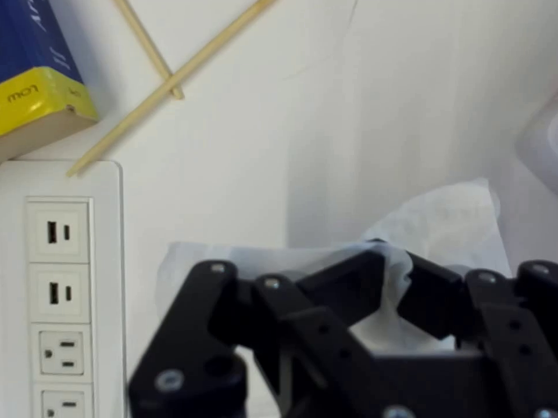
Prompt: At what distance from the camera does the spot at (22, 328) appear? Report lengths in meters.
Response: Approx. 0.276 m

Prompt: Is the spot at (31, 118) nearer to the camera than the spot at (254, 175), or the other way round?
Response: The spot at (31, 118)

Prompt: Please report how much more distance separates the camera from the spot at (242, 215) than from the spot at (302, 289). Report lengths in meters.
Response: Approx. 0.141 m

Prompt: Estimate the distance between the camera and the spot at (68, 240). Report lengths in meters.
Response: Approx. 0.268 m

Prompt: Guess how far the spot at (61, 297) is from the lens. Report lengths in meters.
Response: Approx. 0.271 m

Prompt: What's the length of the vector from the spot at (68, 240) to the spot at (61, 297)? Report lengths in meters.
Response: Approx. 0.037 m

